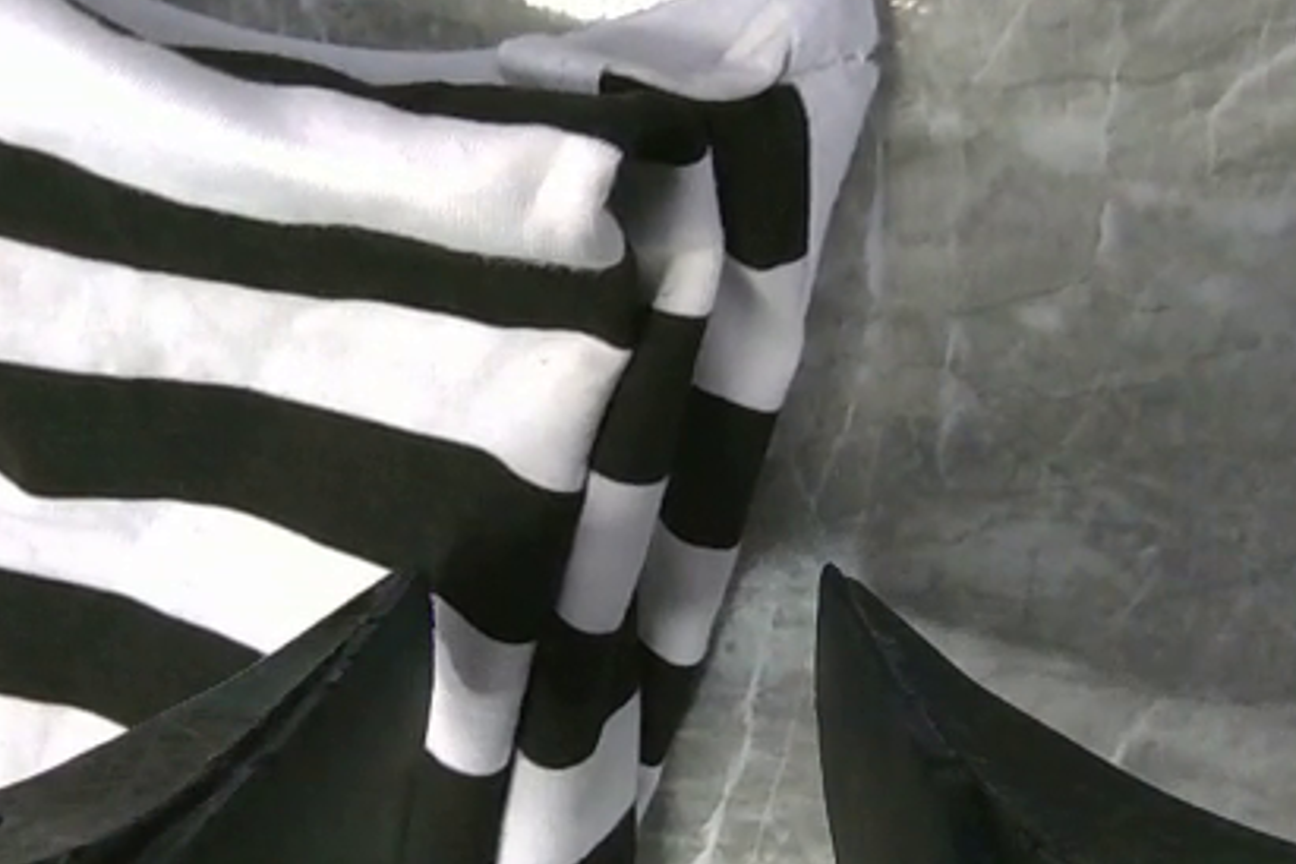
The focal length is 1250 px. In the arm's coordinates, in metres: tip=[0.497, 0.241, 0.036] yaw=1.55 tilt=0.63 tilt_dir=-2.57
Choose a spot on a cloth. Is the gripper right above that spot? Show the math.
Cloth: pixel (86, 326)
Where the gripper would land: (618, 602)
Offset right in the picture ≈ -0.064 m
Offset up in the picture ≈ 0.032 m
Picture right, in the arm's axes = (cos(yaw), sin(yaw)) = (cos(1.55), sin(1.55)) = (0.021, 1.000)
Picture up, in the arm's axes = (-sin(yaw), cos(yaw)) = (-1.000, 0.021)
Move = offset right · picture right + offset up · picture up = -0.064 · (0.021, 1.000) + 0.032 · (-1.000, 0.021) = (-0.033, -0.063) m
Target = tip + move = (0.497, 0.241) + (-0.033, -0.063) = (0.464, 0.178) m
Length of the move = √((-0.033)² + (-0.063)²) = 0.071 m
Lined up (within 0.02 m)? 0.071 ≥ 0.02, so no
